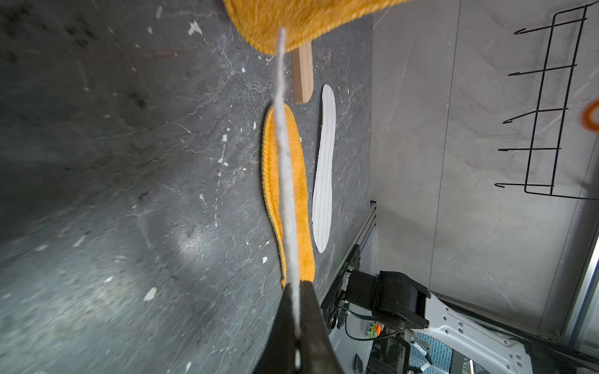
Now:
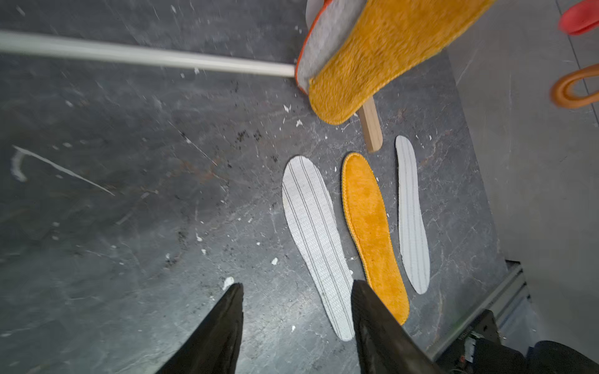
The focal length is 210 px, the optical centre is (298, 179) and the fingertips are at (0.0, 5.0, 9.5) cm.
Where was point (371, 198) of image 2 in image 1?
[294, 166]
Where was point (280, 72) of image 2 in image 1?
out of view
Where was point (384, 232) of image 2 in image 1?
[303, 206]
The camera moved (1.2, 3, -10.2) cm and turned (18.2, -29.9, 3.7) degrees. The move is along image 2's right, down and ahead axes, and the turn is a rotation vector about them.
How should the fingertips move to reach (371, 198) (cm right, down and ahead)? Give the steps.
Match in image 1: (294, 166)
Lens distortion: small
With the camera's turn undone = (294, 166) rotated by (-18.2, 29.9, -3.7) degrees = (418, 235)
Disparity in x = 418 - 371 = 47 px
Pixels from centre = 418 - 298 = 120 px
Depth = (focal length * move right - pixels from centre * move ahead) / disparity = (210 * 1.2 - 120 * (-10.2)) / 47 = (252 - (-1224)) / 47 = 1476 / 47 = 31.4 cm
Right of the camera: about 10.8 cm
Down from the camera: about 2.7 cm
From the fingertips = (right, down, depth) - fingertips = (10.8, 2.7, 31.4) - (0.0, 5.0, 9.5) = (10.8, -2.3, 21.9) cm
Between the fingers? no
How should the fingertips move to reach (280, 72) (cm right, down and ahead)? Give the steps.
Match in image 1: out of view, so can't triangulate
Depth: about 26.3 cm
Right of the camera: about -2.3 cm
Down from the camera: about -12.6 cm
From the fingertips = (right, down, depth) - fingertips = (-2.3, -12.6, 26.3) - (0.0, 5.0, 9.5) = (-2.3, -17.6, 16.8) cm
Between the fingers? no
